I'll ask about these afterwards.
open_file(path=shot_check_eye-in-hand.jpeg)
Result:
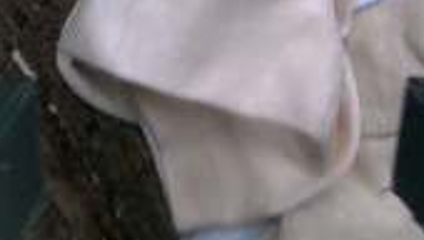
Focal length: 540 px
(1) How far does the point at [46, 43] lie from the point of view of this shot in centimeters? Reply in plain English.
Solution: Its depth is about 20.1cm.
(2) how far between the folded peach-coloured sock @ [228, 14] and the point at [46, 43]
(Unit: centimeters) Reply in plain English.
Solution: 7.9cm or so.
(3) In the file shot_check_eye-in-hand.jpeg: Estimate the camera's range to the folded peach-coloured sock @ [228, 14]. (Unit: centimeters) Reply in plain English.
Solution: Looks like 16.1cm.
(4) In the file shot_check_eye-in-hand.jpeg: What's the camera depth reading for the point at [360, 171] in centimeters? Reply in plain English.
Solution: Maybe 17.7cm.
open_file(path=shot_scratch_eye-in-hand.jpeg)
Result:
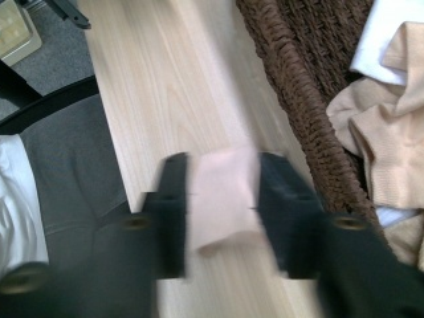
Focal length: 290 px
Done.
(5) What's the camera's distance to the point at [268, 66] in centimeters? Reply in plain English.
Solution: Around 24.9cm.
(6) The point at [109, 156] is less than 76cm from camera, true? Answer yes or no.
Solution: yes
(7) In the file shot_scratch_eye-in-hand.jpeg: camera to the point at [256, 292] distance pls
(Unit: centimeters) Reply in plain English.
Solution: That's 23.0cm.
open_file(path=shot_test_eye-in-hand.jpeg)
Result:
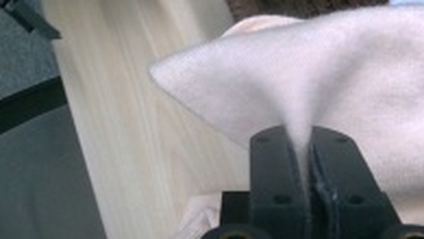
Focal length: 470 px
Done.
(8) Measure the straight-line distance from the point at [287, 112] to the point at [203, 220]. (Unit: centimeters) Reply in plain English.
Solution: Around 23.2cm.
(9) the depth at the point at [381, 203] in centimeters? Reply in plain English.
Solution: It's about 7.5cm away.
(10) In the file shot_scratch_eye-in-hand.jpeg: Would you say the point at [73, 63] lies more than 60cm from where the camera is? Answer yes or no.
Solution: yes
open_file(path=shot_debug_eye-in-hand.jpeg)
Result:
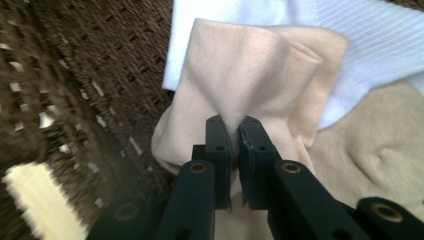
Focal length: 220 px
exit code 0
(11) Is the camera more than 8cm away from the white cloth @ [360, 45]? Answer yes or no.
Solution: yes
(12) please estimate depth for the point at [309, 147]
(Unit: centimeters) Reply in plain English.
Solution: 12.4cm from the camera.
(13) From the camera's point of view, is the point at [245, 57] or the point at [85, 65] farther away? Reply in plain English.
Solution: Looks like the point at [85, 65].
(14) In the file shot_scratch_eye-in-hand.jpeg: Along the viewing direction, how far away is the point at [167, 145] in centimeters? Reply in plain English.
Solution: 26.9cm, roughly.
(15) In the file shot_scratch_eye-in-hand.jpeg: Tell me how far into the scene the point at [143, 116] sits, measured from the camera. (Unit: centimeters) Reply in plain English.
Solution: The camera is 28.1cm from the point at [143, 116].
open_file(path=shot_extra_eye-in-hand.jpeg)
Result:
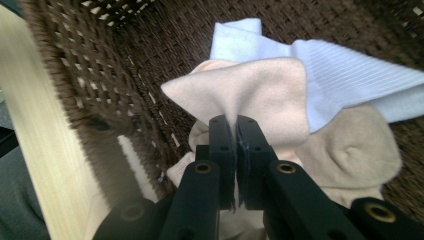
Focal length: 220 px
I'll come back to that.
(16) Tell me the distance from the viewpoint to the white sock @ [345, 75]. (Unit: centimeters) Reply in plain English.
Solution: Roughly 17.5cm.
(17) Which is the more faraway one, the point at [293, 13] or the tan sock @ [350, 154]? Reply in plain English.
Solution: I'd go with the point at [293, 13].
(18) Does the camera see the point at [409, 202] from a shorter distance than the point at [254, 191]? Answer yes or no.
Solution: no
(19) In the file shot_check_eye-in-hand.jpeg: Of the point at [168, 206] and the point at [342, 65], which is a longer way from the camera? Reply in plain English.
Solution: Looks like the point at [168, 206].
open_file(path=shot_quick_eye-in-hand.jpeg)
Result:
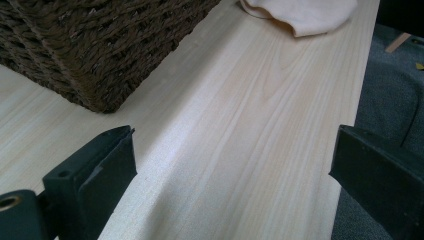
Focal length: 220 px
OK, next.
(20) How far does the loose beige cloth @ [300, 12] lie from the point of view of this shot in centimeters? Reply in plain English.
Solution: Its depth is about 24.0cm.
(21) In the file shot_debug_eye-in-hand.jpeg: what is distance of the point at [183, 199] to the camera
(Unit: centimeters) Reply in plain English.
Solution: Somewhere near 5.7cm.
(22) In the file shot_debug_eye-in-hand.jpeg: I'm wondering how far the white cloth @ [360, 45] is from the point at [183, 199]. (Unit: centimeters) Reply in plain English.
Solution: It comes to 12.6cm.
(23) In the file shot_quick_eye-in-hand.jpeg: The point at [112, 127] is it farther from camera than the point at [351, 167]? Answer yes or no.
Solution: yes
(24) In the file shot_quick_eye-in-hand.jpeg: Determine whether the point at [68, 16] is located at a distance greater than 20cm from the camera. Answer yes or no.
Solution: no
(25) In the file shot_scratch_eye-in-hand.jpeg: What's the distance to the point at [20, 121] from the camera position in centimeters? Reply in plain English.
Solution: 52.0cm or so.
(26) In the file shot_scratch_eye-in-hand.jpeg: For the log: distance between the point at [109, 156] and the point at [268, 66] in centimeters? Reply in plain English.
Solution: It's about 23.7cm.
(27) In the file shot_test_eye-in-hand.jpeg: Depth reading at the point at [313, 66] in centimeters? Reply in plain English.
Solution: The depth is 12.2cm.
